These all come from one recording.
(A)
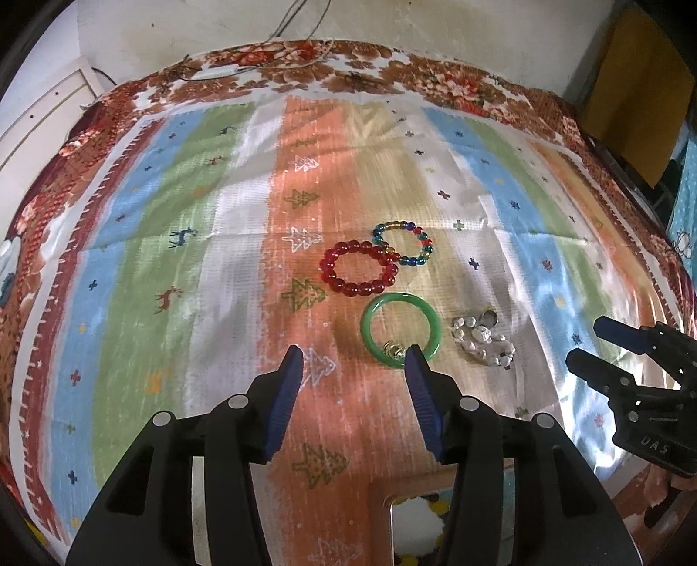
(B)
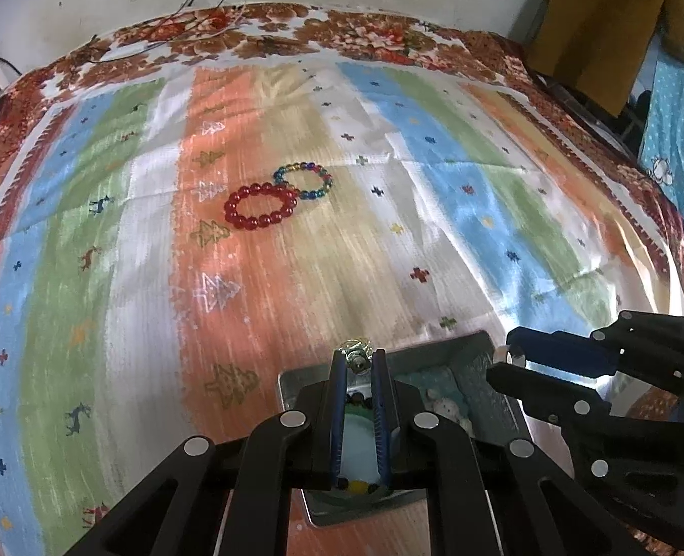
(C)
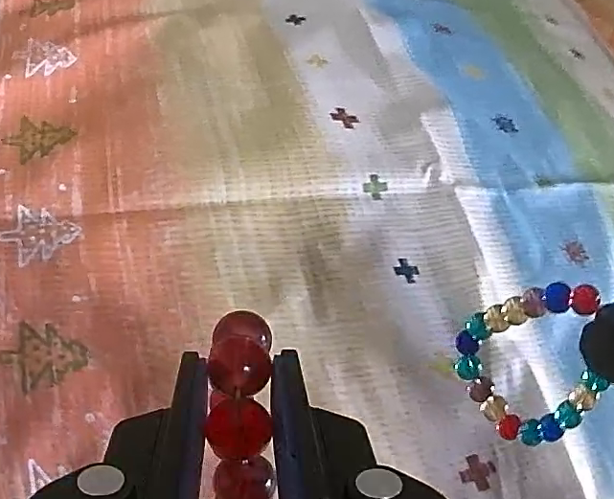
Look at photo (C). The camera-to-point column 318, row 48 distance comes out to 0.423 m.
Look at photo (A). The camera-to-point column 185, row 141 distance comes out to 0.366 m.
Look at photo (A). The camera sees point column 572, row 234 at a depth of 0.373 m.
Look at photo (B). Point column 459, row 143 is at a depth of 0.471 m.
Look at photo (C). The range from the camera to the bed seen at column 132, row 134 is 0.329 m.
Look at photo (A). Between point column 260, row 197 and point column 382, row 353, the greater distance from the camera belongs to point column 260, row 197.
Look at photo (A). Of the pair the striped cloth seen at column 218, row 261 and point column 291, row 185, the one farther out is point column 291, row 185.
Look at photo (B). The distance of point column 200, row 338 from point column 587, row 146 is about 1.073 m.
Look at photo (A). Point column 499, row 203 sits 0.360 m from the camera.
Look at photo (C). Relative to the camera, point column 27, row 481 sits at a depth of 0.207 m.
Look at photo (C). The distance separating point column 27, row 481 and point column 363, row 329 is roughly 0.176 m.
